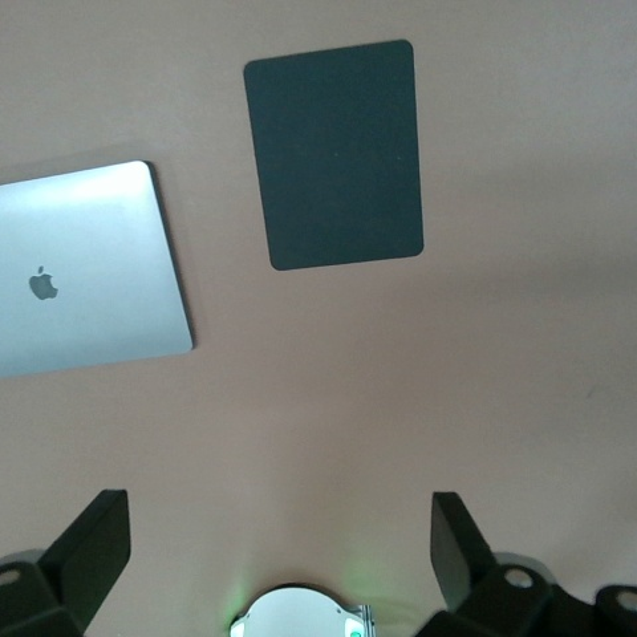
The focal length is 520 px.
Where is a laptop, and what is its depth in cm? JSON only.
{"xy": [37, 275], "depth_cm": 56.7}
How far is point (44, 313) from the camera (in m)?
0.582
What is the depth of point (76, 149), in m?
0.529
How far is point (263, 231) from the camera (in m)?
0.549
